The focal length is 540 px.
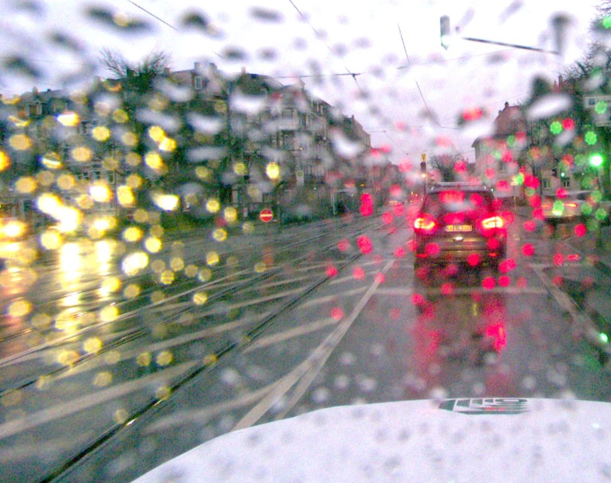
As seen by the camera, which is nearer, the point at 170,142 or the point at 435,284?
the point at 435,284

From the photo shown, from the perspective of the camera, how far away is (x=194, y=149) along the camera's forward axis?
4576 cm

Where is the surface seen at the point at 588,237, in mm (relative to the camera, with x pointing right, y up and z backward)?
(9192, 29, -16170)

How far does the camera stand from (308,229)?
2867 cm

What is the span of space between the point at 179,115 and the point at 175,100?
2.33 metres

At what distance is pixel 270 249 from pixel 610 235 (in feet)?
55.8

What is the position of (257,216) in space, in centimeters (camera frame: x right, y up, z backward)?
(-201, 128, -2859)

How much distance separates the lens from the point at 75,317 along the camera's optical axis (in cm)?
911

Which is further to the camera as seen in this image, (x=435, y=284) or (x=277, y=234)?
(x=277, y=234)

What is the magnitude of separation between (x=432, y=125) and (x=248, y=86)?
2342 inches

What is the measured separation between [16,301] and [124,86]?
30.3 m

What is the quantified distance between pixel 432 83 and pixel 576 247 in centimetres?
1539

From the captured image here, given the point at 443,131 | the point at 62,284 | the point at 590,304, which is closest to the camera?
the point at 590,304

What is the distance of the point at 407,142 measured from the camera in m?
27.4

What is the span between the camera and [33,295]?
498 inches

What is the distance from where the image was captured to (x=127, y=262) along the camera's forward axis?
35.8 metres

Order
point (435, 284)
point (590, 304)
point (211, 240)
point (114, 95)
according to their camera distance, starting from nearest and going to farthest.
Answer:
point (590, 304), point (435, 284), point (211, 240), point (114, 95)

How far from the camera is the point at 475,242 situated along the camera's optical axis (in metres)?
9.33

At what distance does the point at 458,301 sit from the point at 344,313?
9.35ft

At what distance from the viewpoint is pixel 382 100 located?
27302mm

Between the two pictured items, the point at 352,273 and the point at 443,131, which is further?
the point at 443,131

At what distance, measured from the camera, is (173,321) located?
26.3 ft

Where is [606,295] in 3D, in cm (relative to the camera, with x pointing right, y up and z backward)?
(444, -85, -731)
